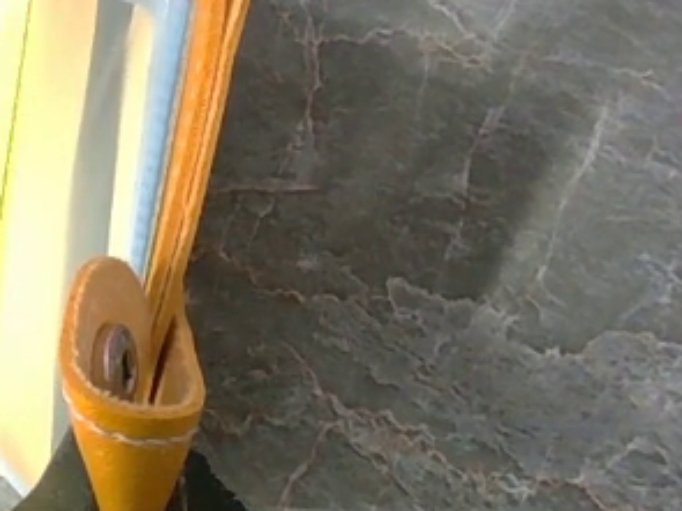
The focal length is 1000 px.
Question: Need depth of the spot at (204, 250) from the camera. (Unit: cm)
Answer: roughly 17.4 cm

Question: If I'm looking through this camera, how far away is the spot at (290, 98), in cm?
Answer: roughly 17.0 cm

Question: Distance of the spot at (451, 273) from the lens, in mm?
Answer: roughly 158 mm

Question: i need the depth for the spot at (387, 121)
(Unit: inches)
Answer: roughly 6.4 in

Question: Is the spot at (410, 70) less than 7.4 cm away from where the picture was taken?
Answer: no

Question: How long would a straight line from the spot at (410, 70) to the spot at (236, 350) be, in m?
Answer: roughly 0.054 m

